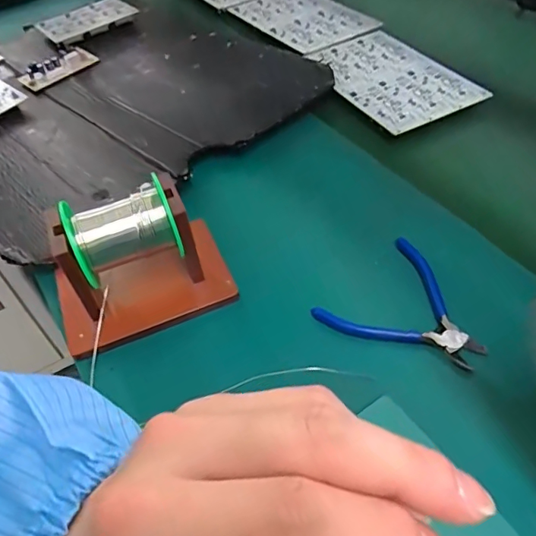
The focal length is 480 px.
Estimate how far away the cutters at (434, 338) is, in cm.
37.4
